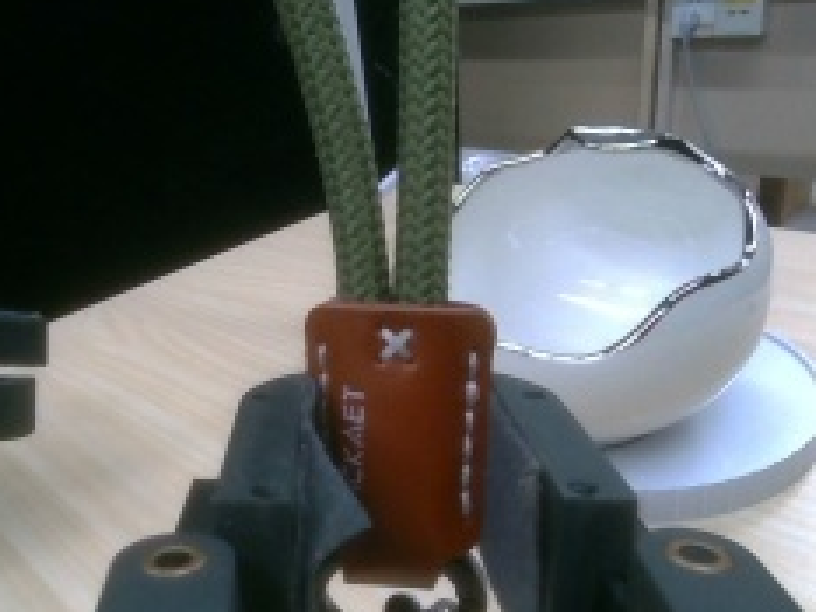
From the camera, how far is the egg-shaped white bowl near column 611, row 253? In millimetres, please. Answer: roughly 332 millimetres
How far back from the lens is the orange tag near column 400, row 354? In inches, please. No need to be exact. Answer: roughly 3 inches
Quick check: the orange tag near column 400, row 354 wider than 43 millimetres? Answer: no
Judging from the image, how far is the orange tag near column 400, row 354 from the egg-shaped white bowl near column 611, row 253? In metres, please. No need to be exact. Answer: roughly 0.28 metres
